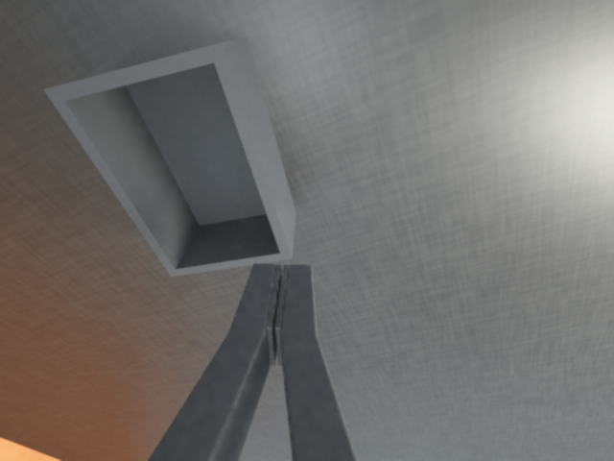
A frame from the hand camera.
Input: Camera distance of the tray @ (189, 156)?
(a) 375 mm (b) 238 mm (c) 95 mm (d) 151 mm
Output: d
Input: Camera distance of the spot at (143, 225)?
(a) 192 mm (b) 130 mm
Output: b
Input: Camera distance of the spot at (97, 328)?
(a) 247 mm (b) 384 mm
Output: a
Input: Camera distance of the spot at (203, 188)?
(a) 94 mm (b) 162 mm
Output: b
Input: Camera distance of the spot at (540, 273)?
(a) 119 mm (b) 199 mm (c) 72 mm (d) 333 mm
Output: b
